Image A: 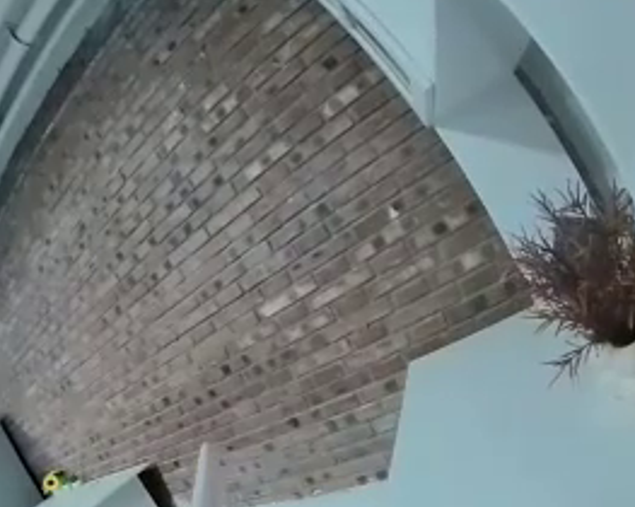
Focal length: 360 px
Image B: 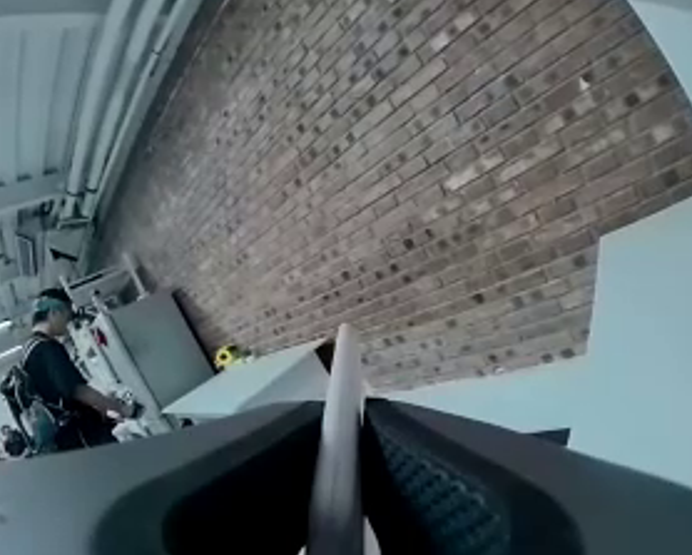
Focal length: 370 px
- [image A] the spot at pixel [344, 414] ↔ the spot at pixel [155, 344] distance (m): 0.84
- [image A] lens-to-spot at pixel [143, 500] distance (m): 1.32
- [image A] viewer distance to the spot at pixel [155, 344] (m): 1.42
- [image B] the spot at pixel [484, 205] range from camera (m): 1.20
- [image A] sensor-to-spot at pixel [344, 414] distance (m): 1.23
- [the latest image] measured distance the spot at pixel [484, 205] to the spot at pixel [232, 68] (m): 1.33
